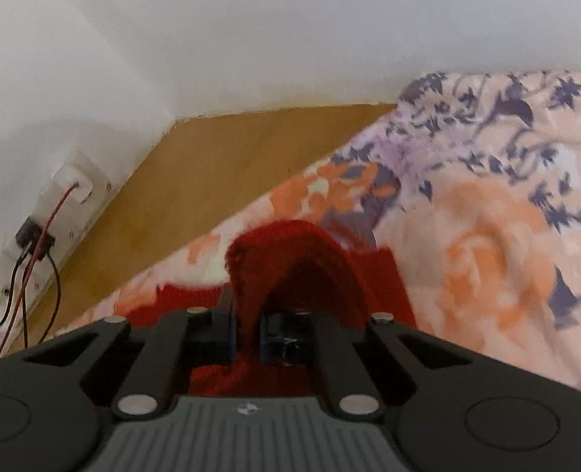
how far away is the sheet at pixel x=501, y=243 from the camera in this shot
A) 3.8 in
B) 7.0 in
B
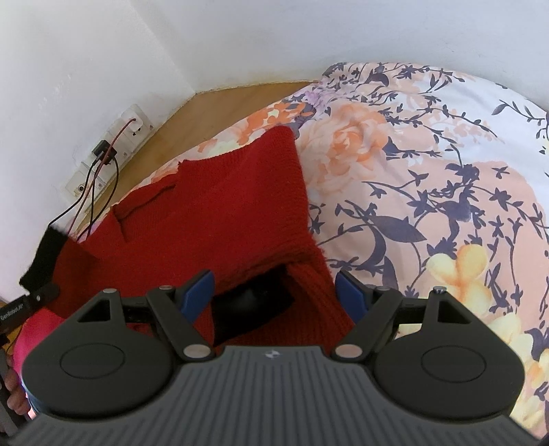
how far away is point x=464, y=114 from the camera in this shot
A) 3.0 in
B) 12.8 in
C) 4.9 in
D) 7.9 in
D
